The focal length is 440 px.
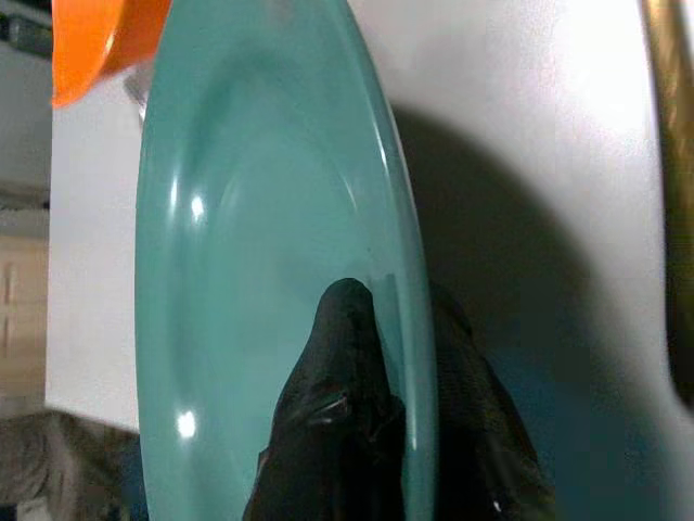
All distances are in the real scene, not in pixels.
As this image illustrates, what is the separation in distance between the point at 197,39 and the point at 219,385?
133 mm

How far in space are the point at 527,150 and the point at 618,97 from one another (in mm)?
21

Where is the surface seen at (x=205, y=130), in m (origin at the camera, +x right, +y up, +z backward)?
(-0.055, 0.048, -0.169)

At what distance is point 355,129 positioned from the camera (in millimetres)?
69

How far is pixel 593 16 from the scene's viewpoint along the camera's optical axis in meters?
0.10

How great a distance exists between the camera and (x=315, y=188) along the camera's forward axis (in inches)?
4.66

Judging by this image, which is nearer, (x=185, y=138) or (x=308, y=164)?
(x=308, y=164)

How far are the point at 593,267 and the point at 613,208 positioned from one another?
1.3cm

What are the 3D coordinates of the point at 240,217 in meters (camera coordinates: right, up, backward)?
(-0.040, 0.014, -0.164)

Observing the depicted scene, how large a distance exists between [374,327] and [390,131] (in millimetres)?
33

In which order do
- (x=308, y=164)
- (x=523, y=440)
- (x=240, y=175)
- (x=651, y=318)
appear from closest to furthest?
(x=523, y=440)
(x=651, y=318)
(x=308, y=164)
(x=240, y=175)

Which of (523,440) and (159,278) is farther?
(159,278)

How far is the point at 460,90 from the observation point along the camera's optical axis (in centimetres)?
12.3

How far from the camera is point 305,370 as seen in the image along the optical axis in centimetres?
7.0

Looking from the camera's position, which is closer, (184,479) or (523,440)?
(523,440)

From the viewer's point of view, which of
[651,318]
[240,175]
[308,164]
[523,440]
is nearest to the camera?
[523,440]

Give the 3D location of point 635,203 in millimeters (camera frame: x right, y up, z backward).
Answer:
(60, 11, -91)

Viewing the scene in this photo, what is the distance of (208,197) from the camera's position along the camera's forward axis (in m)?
0.18

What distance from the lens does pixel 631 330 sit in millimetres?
92

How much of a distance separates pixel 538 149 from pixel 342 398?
79 mm

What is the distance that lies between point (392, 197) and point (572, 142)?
64mm

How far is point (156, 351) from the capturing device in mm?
209

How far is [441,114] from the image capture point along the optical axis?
0.13 metres
